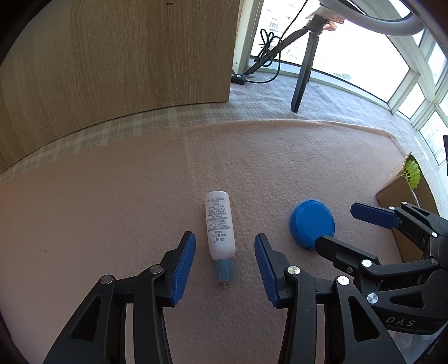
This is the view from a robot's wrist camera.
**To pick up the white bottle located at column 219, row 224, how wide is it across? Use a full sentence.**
To grasp the white bottle located at column 219, row 224, the gripper must open about 0.8 in.

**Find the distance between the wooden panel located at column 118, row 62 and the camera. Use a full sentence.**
The distance from the camera to the wooden panel located at column 118, row 62 is 5.3 in.

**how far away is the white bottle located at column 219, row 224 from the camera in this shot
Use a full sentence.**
From the lens, the white bottle located at column 219, row 224 is about 5.1 in away.

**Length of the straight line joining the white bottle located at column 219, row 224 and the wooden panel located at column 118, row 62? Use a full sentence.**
The segment joining the white bottle located at column 219, row 224 and the wooden panel located at column 118, row 62 has a length of 8.8 in.

